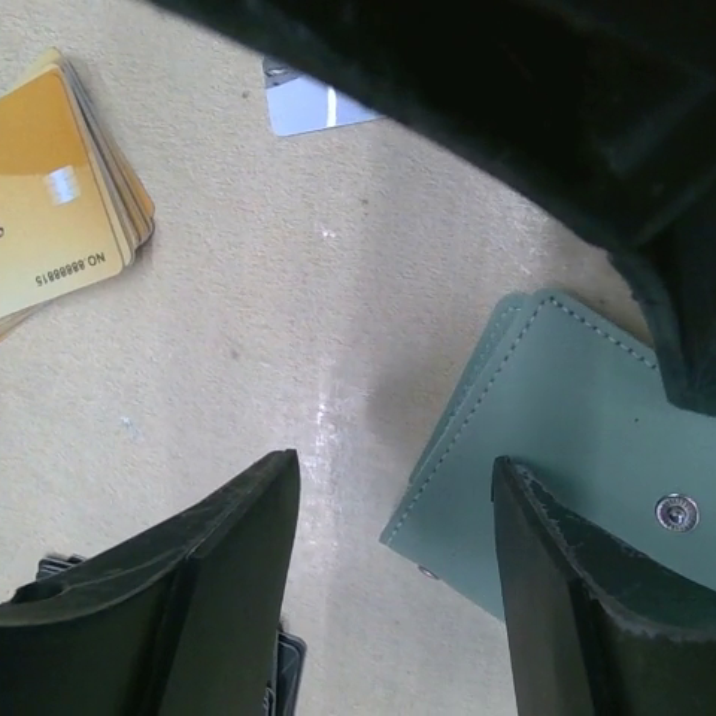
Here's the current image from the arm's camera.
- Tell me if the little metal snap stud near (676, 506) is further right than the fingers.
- Yes
